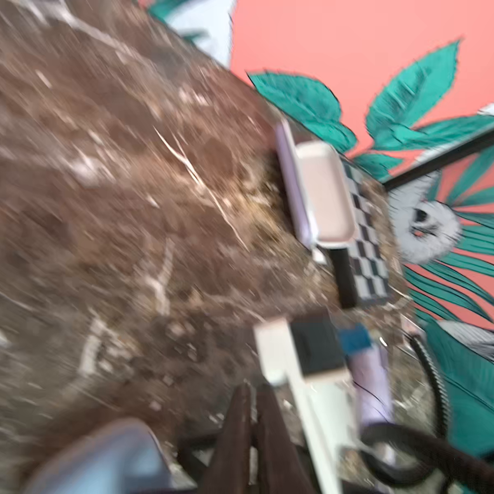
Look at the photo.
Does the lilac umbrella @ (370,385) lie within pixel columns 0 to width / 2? No
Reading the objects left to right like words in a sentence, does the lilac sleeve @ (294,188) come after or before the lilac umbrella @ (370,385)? Before
